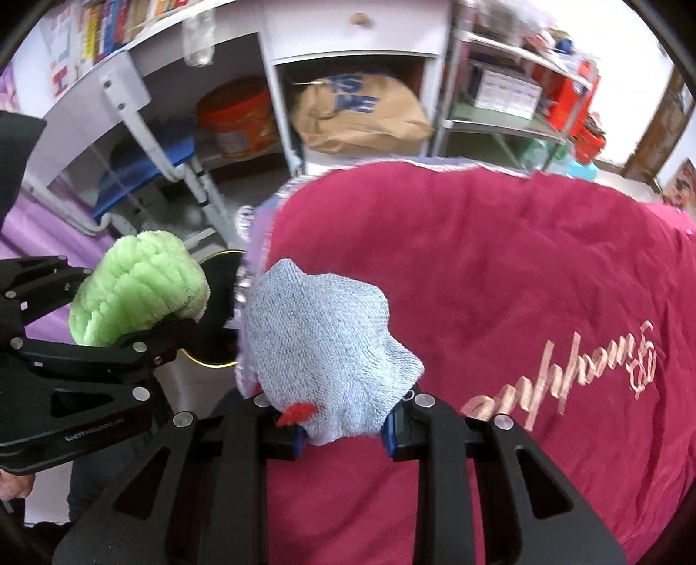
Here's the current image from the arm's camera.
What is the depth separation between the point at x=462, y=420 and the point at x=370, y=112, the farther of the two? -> 39.5 cm
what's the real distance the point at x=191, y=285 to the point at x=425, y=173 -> 23.6 cm
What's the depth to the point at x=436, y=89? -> 40.4 cm
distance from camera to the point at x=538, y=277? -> 18.0 cm
